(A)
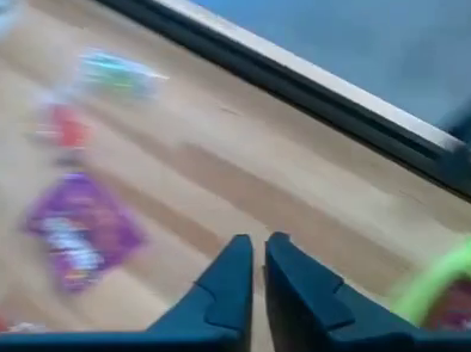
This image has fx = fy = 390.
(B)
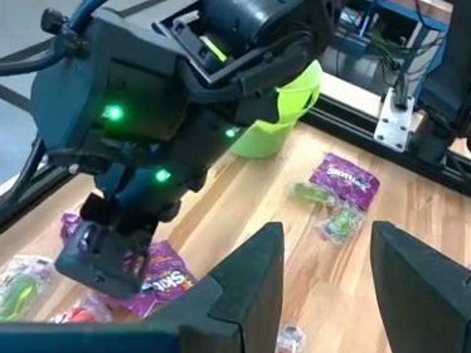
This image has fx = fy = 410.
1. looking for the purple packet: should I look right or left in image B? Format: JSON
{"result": "right"}
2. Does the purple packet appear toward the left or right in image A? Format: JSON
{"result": "left"}
